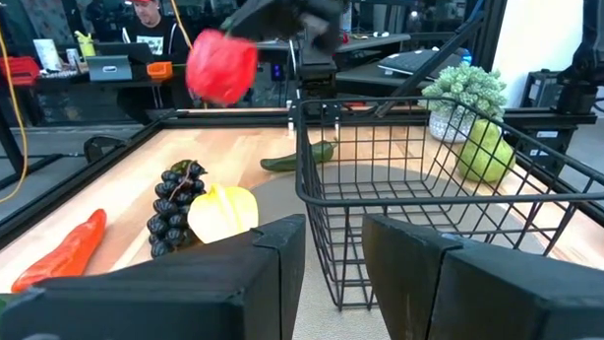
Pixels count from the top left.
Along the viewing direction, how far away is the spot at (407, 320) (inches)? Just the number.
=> 2.8
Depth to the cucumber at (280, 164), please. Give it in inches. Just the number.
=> 20.8
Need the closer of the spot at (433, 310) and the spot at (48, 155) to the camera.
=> spot at (433, 310)
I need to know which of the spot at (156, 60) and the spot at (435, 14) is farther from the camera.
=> spot at (435, 14)
